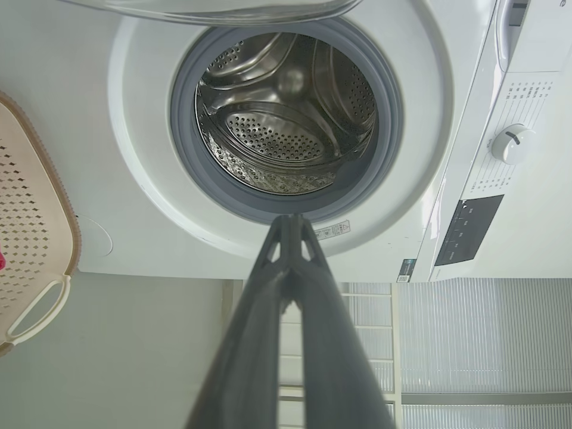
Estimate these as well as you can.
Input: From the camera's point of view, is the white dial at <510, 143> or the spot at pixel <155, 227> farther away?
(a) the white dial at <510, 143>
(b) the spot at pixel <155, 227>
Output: b
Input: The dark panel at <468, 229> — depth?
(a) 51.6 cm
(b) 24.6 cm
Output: a
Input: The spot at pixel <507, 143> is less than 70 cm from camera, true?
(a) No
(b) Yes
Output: b
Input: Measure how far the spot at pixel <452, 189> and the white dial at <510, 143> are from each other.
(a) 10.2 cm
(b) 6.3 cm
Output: a
